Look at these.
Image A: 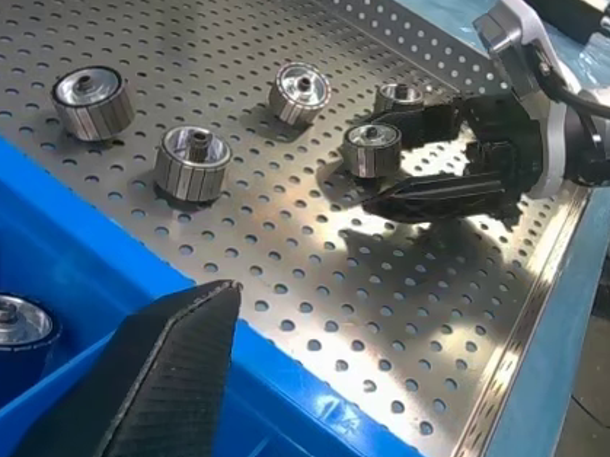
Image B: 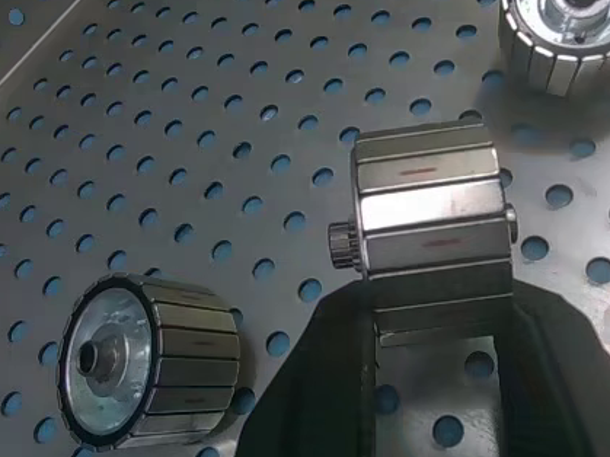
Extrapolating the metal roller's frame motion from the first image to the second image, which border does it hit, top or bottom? bottom
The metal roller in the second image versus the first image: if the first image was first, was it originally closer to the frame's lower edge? no
